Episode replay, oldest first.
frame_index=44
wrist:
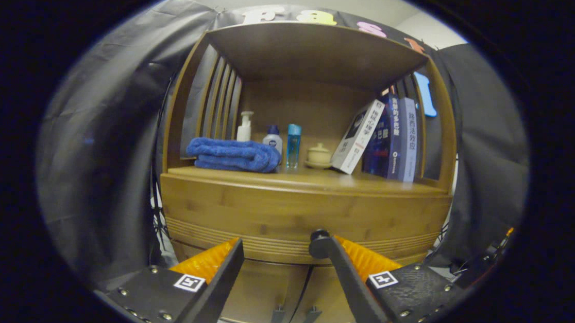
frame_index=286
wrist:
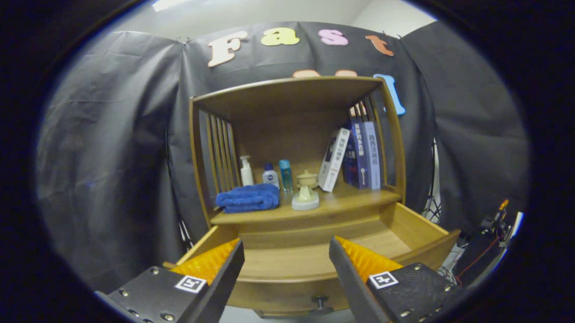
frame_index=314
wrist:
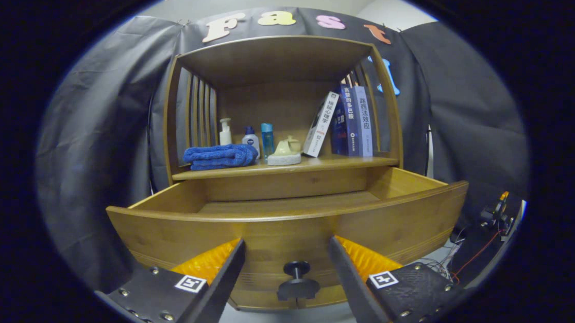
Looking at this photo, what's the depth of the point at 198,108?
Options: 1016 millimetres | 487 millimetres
487 millimetres
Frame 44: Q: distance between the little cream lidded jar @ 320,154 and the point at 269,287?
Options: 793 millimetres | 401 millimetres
401 millimetres
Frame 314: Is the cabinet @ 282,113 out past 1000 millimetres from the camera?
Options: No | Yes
No
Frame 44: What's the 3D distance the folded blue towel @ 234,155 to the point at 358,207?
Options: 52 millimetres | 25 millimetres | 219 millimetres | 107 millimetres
219 millimetres
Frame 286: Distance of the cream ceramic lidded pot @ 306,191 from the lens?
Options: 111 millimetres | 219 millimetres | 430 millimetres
430 millimetres
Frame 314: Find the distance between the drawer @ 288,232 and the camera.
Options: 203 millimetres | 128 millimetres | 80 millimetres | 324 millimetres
128 millimetres
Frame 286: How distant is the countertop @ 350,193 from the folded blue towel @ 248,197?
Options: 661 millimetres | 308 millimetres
308 millimetres
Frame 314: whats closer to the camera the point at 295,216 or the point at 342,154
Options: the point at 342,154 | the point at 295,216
the point at 295,216
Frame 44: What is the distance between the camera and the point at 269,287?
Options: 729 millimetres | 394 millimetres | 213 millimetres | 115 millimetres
213 millimetres
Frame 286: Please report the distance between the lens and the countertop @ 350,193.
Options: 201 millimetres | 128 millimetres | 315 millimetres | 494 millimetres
494 millimetres
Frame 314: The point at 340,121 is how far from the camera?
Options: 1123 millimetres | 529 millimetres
529 millimetres
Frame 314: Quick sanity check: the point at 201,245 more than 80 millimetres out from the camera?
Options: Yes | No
Yes
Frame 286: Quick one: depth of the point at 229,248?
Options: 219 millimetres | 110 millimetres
110 millimetres
